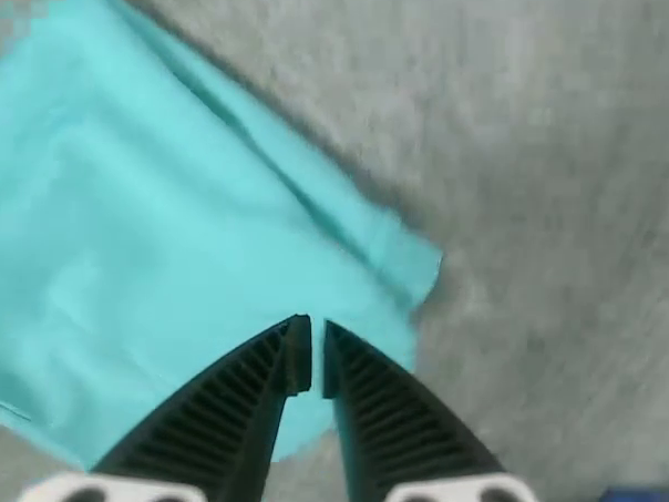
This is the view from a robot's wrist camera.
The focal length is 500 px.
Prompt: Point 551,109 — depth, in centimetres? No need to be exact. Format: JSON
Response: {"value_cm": 19}

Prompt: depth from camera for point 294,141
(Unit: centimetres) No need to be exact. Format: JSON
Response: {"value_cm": 18}

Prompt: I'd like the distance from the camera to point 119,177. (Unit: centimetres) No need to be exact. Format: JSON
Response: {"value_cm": 19}

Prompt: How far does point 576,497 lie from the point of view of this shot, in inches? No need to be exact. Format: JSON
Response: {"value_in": 9}

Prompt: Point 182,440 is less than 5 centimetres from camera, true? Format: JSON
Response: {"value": false}

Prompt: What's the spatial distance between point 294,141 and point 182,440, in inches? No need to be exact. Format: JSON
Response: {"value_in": 5}

